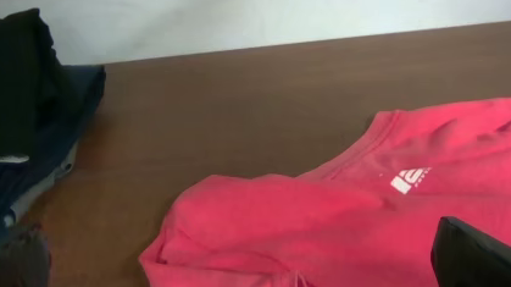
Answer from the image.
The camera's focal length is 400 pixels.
### I need to center on the white logo. Shift left or right?
right

### What forward distance along the approach axis separates the fingertips from the white logo?
roughly 0.22 m

